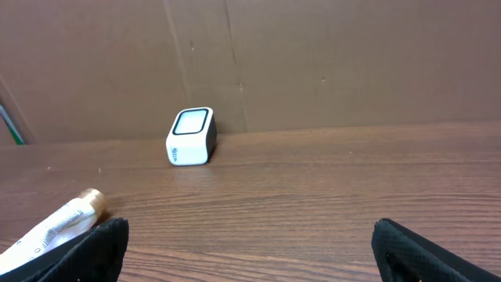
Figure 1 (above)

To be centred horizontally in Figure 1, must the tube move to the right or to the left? right
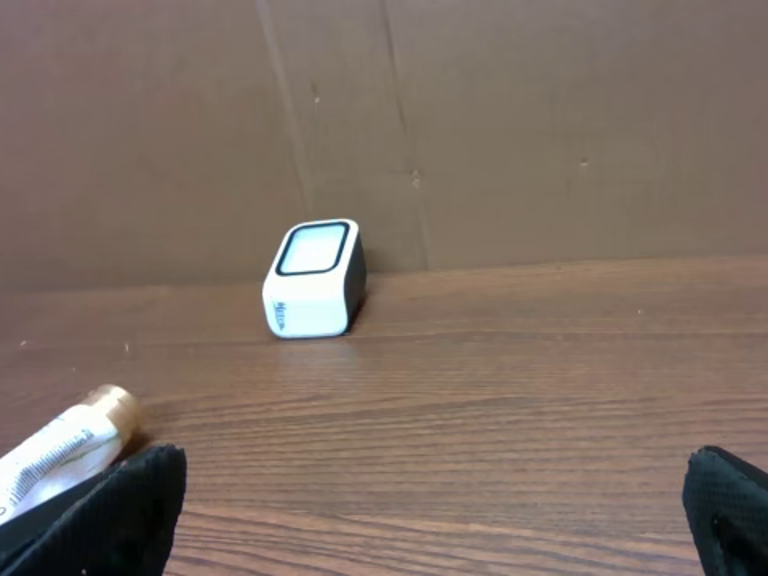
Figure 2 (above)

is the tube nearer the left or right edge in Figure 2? left
